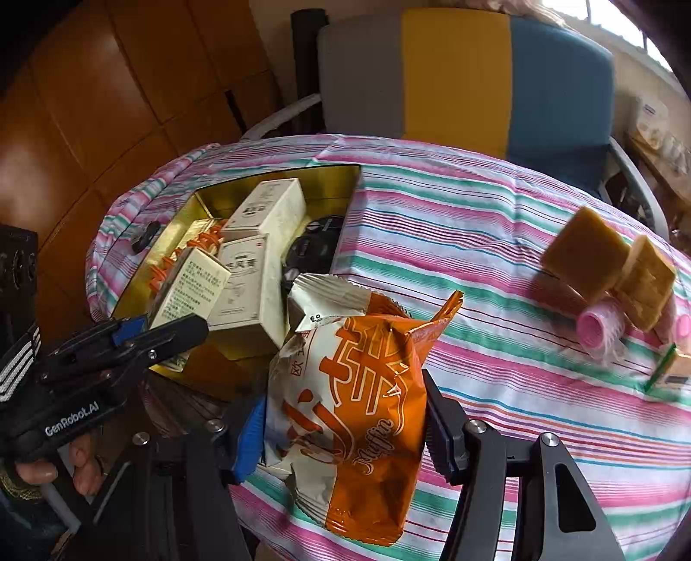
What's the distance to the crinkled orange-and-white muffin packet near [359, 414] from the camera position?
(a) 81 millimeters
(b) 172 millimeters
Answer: a
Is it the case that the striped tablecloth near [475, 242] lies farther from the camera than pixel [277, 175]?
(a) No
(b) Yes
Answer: a
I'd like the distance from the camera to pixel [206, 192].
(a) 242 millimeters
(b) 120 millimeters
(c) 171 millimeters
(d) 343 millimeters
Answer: d
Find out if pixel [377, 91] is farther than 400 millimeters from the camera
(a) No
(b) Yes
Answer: b
